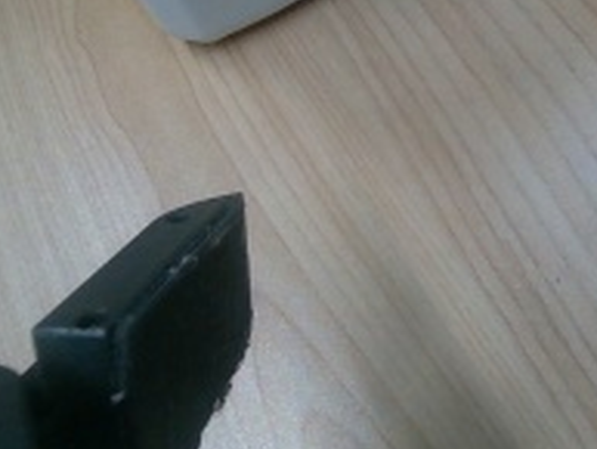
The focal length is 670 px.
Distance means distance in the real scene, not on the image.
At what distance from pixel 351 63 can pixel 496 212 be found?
0.190 ft

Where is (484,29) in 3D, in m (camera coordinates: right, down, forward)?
(0.049, -0.052, 0.173)

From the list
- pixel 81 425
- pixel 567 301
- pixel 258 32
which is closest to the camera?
pixel 81 425

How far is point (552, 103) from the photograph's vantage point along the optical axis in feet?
0.522

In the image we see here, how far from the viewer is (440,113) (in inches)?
6.54

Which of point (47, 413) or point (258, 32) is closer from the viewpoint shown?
point (47, 413)

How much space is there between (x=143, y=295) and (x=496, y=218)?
0.099m

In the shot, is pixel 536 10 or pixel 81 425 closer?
pixel 81 425

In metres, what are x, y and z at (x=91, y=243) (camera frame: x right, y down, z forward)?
(-0.049, 0.004, 0.177)

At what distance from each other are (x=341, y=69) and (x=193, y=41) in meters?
0.040

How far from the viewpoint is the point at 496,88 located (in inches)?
6.49

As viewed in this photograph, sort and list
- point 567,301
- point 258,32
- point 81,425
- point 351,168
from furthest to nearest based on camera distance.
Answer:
point 258,32 > point 351,168 > point 567,301 > point 81,425

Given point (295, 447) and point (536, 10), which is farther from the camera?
point (536, 10)

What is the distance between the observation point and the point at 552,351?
0.136m

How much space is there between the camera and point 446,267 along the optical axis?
0.492 ft

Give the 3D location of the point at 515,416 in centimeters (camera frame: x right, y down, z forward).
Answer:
(4.4, 4.0, 13.4)

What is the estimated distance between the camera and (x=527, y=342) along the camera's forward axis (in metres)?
0.139

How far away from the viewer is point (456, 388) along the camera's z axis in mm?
139

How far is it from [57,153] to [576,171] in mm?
133

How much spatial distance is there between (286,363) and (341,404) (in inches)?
0.61

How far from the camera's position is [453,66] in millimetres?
171

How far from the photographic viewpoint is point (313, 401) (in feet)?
0.480

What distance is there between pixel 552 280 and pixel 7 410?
0.111 meters
